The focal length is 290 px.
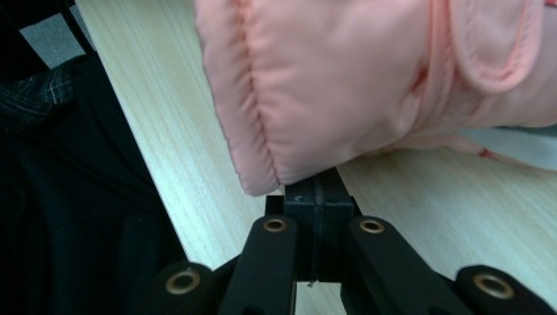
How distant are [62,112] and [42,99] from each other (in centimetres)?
2.0

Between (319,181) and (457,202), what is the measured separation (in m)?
0.08

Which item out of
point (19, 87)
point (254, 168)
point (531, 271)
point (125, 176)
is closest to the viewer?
point (254, 168)

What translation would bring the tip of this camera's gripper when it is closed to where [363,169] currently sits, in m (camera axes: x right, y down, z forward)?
(0.032, 0.000, 0.024)

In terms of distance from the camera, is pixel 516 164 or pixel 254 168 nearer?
pixel 254 168

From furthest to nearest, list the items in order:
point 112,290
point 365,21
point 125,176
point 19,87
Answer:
point 19,87 > point 125,176 > point 112,290 > point 365,21

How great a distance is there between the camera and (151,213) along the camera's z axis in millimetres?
235

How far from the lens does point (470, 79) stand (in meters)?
0.07

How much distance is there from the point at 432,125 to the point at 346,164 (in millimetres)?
62

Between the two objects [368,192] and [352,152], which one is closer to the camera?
[352,152]

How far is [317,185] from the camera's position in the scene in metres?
0.09

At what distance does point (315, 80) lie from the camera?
67 millimetres

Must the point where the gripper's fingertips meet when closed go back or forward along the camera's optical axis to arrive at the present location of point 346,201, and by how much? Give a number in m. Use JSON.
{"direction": "back", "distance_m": 0.036}

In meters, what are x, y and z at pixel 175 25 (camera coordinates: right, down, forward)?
(-0.069, -0.089, 0.192)

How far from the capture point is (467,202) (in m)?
0.12

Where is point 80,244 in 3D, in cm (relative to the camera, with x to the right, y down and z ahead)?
(-15.0, 6.7, 21.5)

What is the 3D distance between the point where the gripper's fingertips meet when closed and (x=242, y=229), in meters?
0.04

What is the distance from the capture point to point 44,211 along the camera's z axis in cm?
21.7

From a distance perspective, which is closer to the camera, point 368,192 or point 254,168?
point 254,168

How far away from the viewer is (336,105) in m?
0.07

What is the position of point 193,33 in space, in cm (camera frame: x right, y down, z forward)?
(-5.5, -8.1, 18.6)

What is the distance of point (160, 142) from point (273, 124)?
0.354 feet

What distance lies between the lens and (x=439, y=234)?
0.397ft

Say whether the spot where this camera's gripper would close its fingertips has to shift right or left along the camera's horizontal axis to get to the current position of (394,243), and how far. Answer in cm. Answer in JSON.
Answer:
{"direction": "right", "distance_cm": 1.7}

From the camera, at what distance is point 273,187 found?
0.284ft

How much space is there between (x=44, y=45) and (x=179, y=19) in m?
1.33

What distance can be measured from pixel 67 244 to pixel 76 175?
62 millimetres
